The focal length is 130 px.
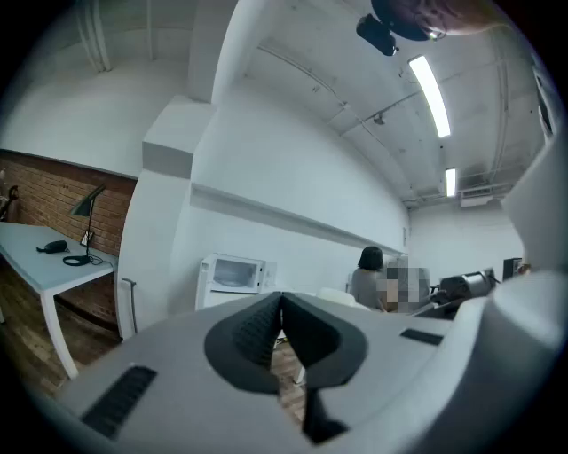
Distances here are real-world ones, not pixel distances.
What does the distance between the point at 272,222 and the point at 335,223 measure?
0.806 metres

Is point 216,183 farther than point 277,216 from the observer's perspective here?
No

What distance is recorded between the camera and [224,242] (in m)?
1.125

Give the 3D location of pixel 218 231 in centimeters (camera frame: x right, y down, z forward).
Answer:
(-57.1, 4.0, 110.6)

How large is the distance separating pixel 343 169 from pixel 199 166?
182.1 cm

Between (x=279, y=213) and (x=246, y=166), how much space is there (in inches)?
22.59

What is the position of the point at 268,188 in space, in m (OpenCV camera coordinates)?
(-0.142, -0.359, 1.197)

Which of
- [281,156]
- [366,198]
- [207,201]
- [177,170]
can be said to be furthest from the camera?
[366,198]

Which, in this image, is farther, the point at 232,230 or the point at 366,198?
the point at 366,198

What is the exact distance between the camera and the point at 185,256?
956 mm

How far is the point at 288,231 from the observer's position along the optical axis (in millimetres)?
1451

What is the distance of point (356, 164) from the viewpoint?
202.5cm

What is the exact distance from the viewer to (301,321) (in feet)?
0.262

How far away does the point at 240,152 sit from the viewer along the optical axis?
1.083 metres

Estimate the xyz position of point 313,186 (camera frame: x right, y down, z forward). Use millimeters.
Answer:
(339, -466, 1474)

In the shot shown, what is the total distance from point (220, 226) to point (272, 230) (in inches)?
19.67

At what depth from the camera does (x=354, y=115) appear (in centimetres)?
145.8

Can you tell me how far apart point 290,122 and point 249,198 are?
1.144 metres

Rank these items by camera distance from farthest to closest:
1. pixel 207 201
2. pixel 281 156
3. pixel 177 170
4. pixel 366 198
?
pixel 366 198 → pixel 281 156 → pixel 207 201 → pixel 177 170

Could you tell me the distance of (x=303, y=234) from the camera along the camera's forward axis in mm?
1541

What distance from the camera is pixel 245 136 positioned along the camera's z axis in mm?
1114

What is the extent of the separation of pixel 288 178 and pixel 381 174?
2.614 metres

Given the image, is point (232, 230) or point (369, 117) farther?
point (369, 117)
